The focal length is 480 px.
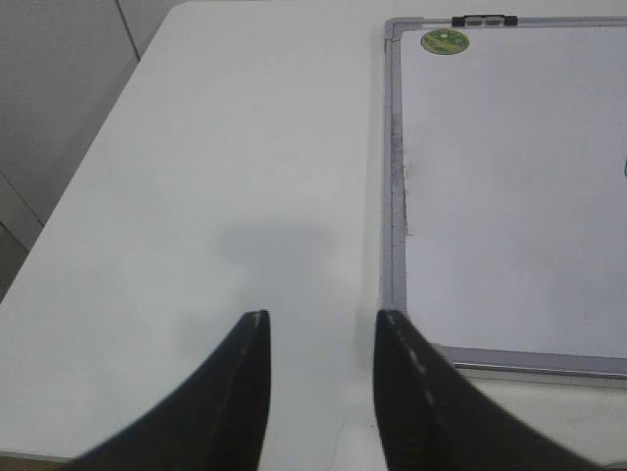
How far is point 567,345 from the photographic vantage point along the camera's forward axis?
0.331m

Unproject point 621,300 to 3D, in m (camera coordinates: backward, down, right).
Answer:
(-0.349, 0.058, 0.221)

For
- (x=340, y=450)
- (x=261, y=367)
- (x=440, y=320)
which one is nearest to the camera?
(x=261, y=367)

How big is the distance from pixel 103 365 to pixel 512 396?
28.7cm

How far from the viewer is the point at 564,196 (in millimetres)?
414

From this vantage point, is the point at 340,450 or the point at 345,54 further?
the point at 345,54

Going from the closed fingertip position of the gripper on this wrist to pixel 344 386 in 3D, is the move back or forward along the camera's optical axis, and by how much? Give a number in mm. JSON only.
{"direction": "forward", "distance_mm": 212}

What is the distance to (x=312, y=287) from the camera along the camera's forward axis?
38.4 centimetres

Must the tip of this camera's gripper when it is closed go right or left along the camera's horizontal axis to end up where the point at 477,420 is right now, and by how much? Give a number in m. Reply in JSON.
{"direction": "right", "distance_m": 0.022}

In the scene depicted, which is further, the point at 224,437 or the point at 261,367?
the point at 261,367

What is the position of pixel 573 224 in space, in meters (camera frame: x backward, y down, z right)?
(-0.395, 0.004, 0.211)

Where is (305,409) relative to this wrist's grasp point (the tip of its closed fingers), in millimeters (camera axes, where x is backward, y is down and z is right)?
(-203, 91, -8)

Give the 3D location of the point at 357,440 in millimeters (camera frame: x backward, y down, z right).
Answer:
(-309, 140, 28)

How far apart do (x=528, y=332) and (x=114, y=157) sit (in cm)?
41.8

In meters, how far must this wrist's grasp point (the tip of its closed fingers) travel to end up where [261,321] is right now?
0.022

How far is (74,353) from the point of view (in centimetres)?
36.1

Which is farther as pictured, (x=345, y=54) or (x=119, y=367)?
(x=345, y=54)

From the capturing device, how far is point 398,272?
381 mm

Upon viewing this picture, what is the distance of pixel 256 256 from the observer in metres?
0.408

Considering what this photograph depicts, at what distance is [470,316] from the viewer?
0.351 meters

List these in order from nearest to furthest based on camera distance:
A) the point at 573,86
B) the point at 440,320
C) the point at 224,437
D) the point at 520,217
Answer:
the point at 224,437 < the point at 440,320 < the point at 520,217 < the point at 573,86

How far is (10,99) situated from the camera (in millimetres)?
581

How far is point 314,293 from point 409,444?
0.295m

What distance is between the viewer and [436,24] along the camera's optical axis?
1.977 ft

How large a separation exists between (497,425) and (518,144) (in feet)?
1.417

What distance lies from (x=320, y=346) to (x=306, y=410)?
1.81 inches

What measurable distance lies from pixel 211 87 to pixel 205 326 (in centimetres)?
31.3
